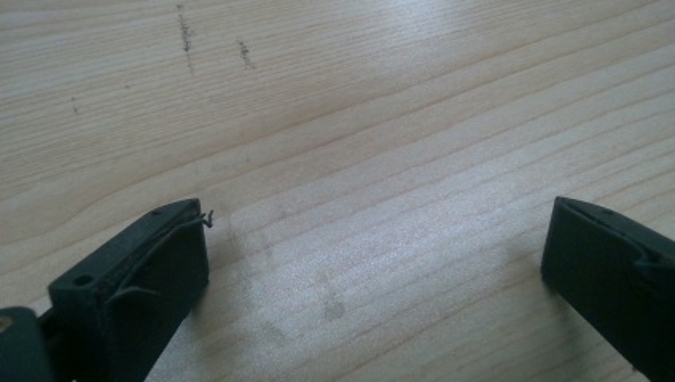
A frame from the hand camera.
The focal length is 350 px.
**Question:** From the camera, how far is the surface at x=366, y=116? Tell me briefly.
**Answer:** Approximately 12.3 centimeters.

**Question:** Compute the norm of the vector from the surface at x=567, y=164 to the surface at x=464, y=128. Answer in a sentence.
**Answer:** It comes to 3.6 centimeters.

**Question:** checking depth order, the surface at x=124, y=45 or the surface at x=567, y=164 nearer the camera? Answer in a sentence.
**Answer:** The closer one is the surface at x=567, y=164.

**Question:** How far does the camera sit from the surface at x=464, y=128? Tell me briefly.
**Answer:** Estimated at 12.2 centimeters.

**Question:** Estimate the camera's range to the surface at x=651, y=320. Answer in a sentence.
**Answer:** It's about 6.2 centimeters away.

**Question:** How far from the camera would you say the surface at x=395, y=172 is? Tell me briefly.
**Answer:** 11.4 centimeters, roughly.

